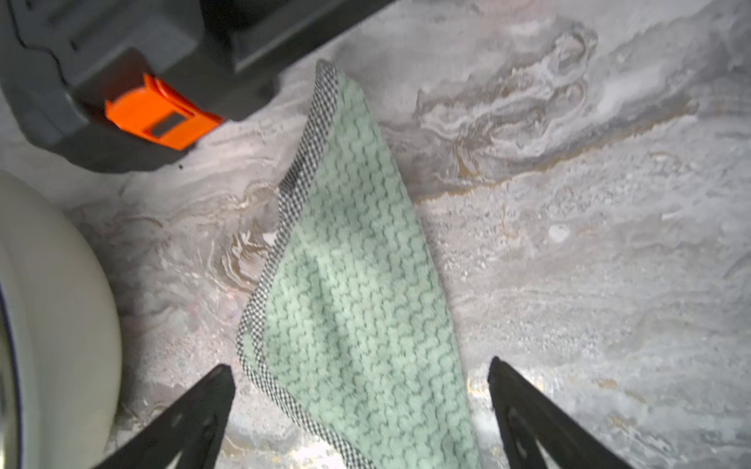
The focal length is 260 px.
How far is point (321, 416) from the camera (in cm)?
16.5
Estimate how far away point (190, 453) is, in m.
0.078
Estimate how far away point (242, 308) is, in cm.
19.5
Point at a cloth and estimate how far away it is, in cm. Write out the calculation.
Location: (348, 352)
Opposite edges: (253, 294), (430, 258)
Apparent span = sqrt((430 - 253)^2 + (294 - 258)^2) = 181 px
Physical span ≈ 11.8 cm
Distance from the camera = focal length * physical span / apparent span = 260 * 11.8 / 181 = 17.0 cm
